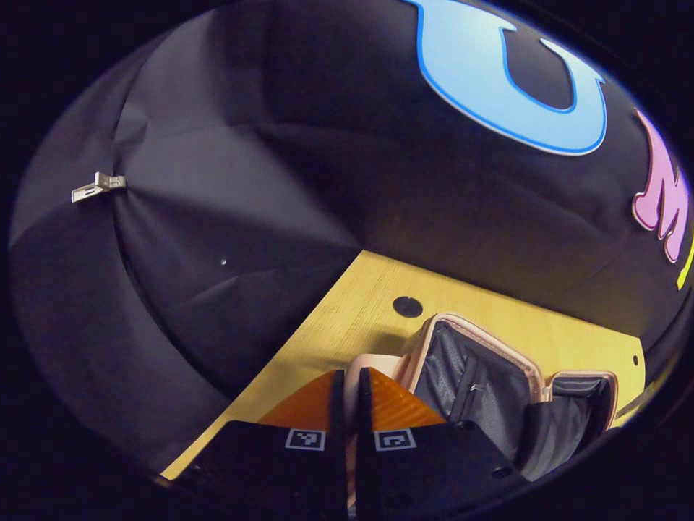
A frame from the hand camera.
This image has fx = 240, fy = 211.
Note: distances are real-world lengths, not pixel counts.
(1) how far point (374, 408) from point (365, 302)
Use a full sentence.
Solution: Point (374, 408) and point (365, 302) are 31.8 cm apart.
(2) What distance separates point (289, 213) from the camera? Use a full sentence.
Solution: The picture puts point (289, 213) at a depth of 42.4 cm.
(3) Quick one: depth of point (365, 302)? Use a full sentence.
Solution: Along the camera's viewing axis, point (365, 302) is 40.2 cm out.
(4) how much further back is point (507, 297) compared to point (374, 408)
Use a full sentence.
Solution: The distance from the camera to point (507, 297) minus the distance to point (374, 408) comes out to 34.6 cm.
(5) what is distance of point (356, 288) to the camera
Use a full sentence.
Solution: Along the camera's viewing axis, point (356, 288) is 42.9 cm out.
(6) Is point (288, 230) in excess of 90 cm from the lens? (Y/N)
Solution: N
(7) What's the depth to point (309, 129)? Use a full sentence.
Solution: The z-distance from the camera to point (309, 129) is 29.8 cm.
